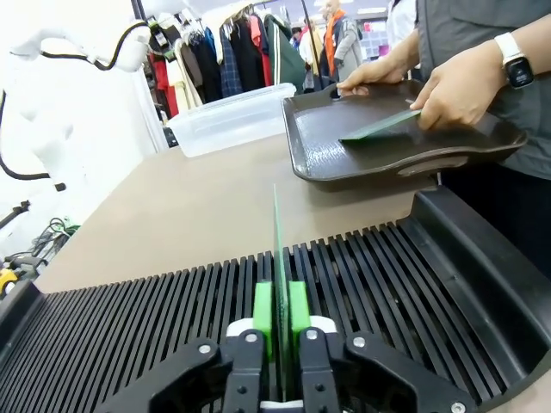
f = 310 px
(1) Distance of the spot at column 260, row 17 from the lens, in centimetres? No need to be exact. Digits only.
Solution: 167
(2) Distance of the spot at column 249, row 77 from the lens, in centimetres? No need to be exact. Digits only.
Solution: 174
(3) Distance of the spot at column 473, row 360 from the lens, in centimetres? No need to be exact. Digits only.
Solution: 14
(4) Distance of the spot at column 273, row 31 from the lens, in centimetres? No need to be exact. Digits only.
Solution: 164
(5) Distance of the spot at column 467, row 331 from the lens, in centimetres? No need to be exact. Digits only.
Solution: 15
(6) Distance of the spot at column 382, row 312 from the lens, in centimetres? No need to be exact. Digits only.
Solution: 19
